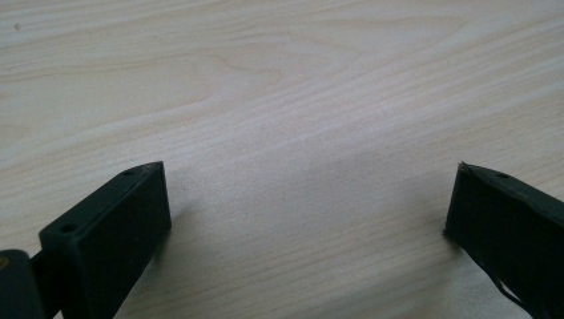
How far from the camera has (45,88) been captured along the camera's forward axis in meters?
0.12

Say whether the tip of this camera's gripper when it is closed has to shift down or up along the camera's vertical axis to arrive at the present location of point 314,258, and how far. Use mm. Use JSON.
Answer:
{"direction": "down", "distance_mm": 25}

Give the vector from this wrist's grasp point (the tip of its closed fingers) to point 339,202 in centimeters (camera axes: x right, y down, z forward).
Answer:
(1.0, 0.9, -1.3)

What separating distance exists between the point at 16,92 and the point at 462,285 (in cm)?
18.7

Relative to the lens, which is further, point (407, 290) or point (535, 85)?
point (535, 85)

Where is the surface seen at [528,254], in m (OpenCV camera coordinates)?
(0.051, 0.020, 0.059)

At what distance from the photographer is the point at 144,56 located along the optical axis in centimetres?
13.3

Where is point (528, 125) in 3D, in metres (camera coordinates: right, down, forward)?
(0.098, -0.013, 0.113)

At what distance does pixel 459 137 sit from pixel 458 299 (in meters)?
0.06

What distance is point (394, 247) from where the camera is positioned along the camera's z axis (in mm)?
93

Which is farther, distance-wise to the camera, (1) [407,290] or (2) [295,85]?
(2) [295,85]

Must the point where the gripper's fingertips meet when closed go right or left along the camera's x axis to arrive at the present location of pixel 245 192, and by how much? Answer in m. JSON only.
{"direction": "left", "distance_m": 0.023}

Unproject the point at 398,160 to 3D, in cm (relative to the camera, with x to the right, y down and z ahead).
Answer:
(4.4, 0.0, 10.7)

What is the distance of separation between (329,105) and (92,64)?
0.358 ft

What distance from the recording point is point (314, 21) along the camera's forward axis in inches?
5.55

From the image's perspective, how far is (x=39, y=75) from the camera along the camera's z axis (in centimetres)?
12.9

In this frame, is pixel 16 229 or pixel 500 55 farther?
pixel 500 55

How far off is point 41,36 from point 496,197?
19.4cm

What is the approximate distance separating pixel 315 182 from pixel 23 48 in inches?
5.97

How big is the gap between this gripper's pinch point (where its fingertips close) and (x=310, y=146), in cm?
1.2

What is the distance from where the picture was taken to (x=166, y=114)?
0.12 meters

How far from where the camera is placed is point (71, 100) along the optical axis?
0.12 m

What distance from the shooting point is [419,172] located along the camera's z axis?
0.343 ft

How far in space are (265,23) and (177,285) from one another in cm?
12.1

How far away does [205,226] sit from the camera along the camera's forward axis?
9.7 centimetres
